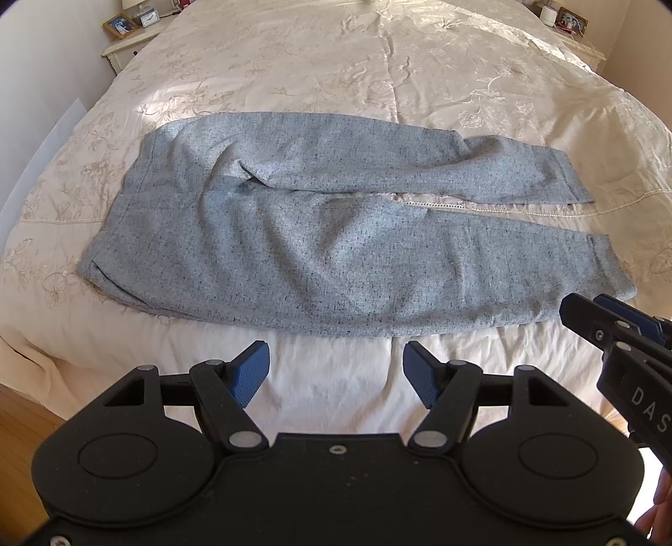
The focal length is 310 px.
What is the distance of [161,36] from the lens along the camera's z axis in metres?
0.825

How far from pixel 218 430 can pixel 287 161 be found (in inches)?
17.55

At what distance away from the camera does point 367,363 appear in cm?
33.6

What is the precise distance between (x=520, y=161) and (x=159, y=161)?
0.642m

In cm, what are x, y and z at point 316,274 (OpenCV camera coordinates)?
(-2.9, -0.1, 37.2)

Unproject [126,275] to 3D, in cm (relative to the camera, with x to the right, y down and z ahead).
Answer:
(-30.1, 0.1, 36.4)

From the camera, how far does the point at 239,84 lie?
572 mm

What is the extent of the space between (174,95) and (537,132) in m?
0.814

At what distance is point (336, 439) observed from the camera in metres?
0.061

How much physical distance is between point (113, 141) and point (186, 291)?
0.466 metres

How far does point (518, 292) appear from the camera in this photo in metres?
0.369

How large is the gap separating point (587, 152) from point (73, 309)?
1000 mm

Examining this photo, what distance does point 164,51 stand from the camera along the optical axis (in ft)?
2.390

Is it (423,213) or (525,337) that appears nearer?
(525,337)

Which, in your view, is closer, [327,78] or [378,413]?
[378,413]

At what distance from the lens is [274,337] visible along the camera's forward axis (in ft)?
1.135

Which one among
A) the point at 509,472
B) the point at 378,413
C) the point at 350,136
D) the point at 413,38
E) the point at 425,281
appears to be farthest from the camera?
the point at 413,38

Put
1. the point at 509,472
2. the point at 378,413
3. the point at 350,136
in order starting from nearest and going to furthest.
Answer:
the point at 509,472 < the point at 378,413 < the point at 350,136

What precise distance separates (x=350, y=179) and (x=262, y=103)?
0.284 m

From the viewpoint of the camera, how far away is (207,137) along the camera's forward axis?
471 mm

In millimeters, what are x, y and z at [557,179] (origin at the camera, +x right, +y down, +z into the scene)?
(397, -175, 449)

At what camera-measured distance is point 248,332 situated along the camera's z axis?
34.8 cm

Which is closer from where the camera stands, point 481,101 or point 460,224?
point 460,224
